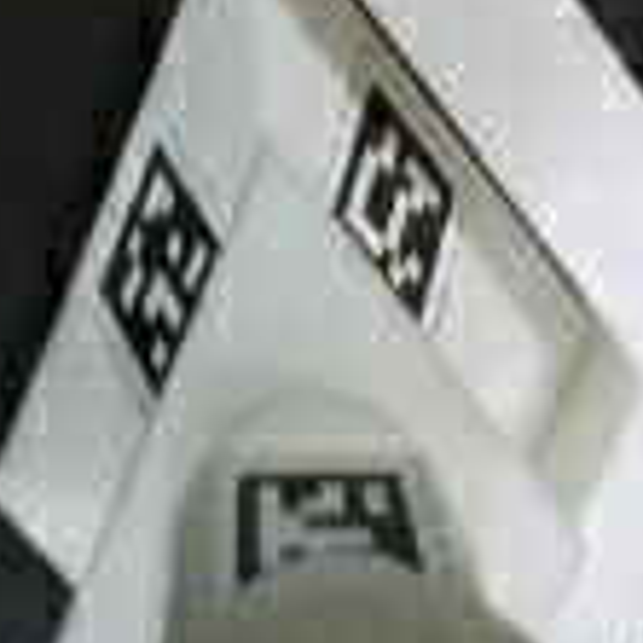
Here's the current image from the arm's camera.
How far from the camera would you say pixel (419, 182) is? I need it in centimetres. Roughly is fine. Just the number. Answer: 17
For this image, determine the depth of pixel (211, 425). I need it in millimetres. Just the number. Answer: 125
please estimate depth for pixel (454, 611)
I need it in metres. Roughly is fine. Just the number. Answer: 0.07
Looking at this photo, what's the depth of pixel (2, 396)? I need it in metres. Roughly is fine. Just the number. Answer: 0.19
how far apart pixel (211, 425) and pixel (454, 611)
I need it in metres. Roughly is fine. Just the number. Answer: 0.06
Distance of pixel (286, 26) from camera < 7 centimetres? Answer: No.
